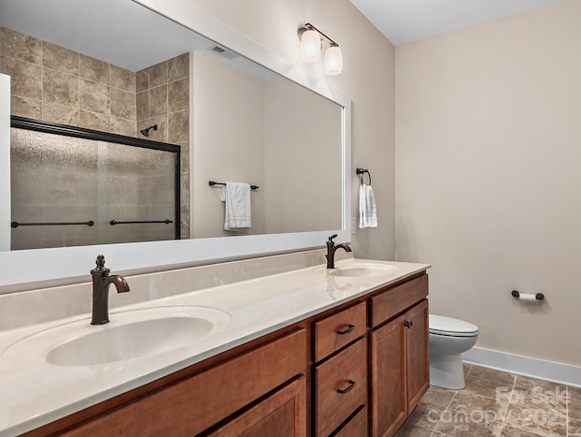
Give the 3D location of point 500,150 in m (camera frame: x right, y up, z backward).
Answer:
(1.53, 0.50, -2.70)

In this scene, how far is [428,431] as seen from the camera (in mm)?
1946

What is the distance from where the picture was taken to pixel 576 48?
244 centimetres

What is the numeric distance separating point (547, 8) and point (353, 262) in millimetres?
2184

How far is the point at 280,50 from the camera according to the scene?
191 centimetres

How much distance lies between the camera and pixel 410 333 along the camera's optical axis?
6.06 feet

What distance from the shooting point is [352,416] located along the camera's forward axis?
54.5 inches

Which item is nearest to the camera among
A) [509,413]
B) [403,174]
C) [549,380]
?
[509,413]

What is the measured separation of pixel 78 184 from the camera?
1091 millimetres

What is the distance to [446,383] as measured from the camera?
2414 mm

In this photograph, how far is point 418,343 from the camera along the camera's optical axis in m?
1.96

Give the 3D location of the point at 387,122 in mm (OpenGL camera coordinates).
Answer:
(785, 781, -3018)

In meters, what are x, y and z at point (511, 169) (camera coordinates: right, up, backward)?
(1.58, 0.35, -2.66)

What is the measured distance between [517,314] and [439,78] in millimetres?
1876

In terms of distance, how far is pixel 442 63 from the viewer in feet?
9.63

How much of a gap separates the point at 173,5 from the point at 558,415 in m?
2.79

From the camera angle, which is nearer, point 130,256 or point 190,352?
point 190,352

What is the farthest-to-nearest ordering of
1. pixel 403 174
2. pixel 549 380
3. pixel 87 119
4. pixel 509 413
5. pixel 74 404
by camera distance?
pixel 403 174 > pixel 549 380 > pixel 509 413 > pixel 87 119 > pixel 74 404

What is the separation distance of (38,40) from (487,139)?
9.04 feet

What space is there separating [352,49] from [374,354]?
1976 millimetres

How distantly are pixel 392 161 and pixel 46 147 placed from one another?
2.61 m

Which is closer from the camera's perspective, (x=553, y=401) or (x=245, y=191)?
(x=245, y=191)

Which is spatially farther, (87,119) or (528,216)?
(528,216)
